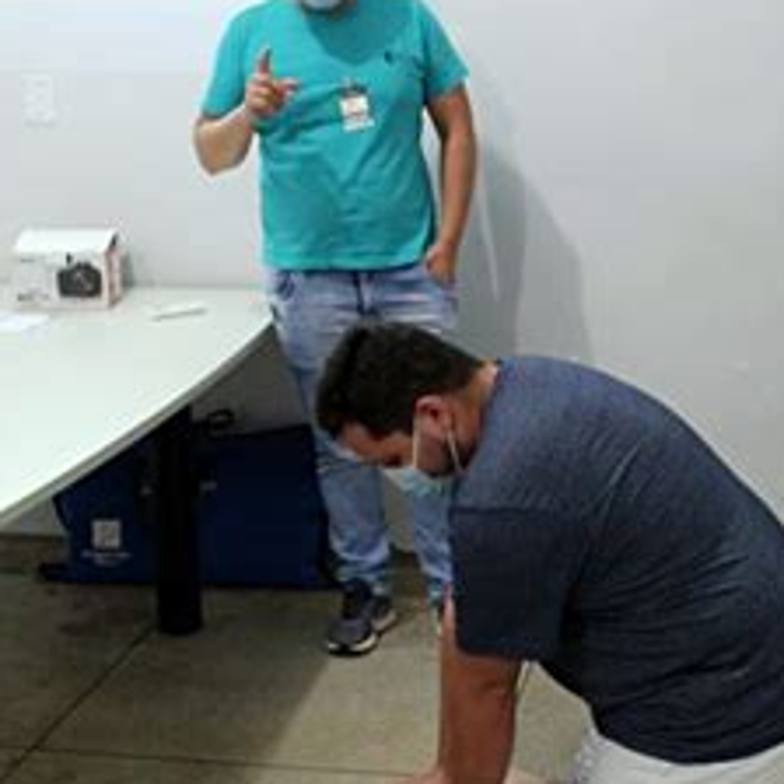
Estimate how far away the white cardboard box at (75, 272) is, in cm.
325.2
